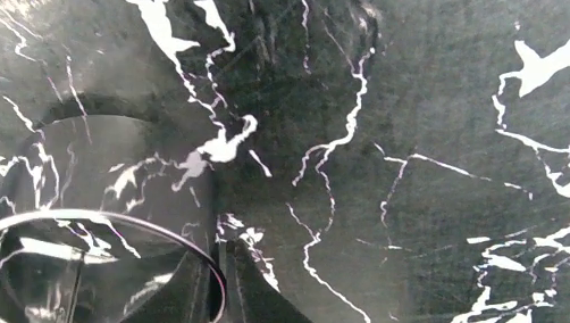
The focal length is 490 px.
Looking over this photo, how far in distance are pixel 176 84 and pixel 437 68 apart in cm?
6.3

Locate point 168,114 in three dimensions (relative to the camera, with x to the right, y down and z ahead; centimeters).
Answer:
(-3.2, -1.3, 13.2)

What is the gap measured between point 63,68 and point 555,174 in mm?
134

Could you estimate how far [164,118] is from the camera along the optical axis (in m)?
0.133

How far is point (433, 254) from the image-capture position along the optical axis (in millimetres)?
168

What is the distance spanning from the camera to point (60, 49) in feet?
0.390

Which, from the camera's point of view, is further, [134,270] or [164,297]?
[134,270]

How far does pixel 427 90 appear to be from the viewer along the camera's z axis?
0.409ft

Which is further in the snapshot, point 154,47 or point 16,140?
point 16,140

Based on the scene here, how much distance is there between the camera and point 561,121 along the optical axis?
129 mm

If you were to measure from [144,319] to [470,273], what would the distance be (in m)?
0.127

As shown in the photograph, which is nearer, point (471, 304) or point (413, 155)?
point (413, 155)

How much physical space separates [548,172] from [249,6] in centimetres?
9.2

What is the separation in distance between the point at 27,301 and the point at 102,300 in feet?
0.075

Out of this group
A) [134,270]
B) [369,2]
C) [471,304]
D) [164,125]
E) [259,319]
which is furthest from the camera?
[471,304]

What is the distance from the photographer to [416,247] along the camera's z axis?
166mm

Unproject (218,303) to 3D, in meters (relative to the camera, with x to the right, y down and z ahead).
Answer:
(-0.019, 0.040, 0.136)

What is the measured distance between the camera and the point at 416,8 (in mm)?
110

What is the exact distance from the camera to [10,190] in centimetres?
11.3

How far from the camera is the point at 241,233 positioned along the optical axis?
0.166m

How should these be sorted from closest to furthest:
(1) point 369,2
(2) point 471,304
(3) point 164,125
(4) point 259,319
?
1. (4) point 259,319
2. (1) point 369,2
3. (3) point 164,125
4. (2) point 471,304

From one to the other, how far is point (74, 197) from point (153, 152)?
2.6 cm

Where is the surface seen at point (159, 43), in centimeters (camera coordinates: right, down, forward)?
(-3.0, -2.8, 11.7)
